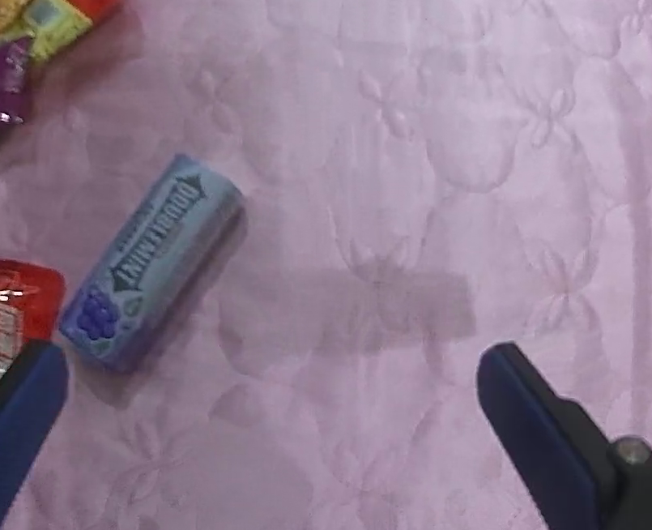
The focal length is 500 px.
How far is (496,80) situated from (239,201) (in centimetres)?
11.1

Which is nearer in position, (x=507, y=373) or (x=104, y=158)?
(x=507, y=373)

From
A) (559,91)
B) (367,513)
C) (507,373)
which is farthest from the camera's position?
(559,91)

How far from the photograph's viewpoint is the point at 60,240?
0.174 m

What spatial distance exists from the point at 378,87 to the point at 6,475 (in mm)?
174

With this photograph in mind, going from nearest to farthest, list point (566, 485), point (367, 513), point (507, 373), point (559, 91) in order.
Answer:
point (566, 485)
point (507, 373)
point (367, 513)
point (559, 91)

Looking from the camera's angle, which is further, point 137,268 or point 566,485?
point 137,268

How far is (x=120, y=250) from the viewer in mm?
154

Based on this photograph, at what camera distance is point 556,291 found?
0.158 m

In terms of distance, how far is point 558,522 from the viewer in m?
0.074

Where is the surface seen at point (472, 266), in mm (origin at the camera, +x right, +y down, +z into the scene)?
(49, 1, 163)

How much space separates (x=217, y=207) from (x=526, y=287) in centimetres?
10.8

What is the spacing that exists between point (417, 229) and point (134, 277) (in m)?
0.096

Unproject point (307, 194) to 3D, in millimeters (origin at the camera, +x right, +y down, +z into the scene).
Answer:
(-6, -24, 172)

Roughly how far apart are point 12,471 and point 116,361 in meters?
0.080

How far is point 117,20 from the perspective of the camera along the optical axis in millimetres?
199

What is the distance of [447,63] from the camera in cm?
18.4

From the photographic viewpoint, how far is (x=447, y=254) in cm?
16.4

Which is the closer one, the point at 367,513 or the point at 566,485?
the point at 566,485

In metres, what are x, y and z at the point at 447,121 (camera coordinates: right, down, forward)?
(0.047, -0.052, 0.177)

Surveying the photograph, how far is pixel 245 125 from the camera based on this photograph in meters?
0.180

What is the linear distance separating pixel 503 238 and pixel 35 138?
0.195 m

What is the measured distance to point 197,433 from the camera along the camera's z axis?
15.3cm
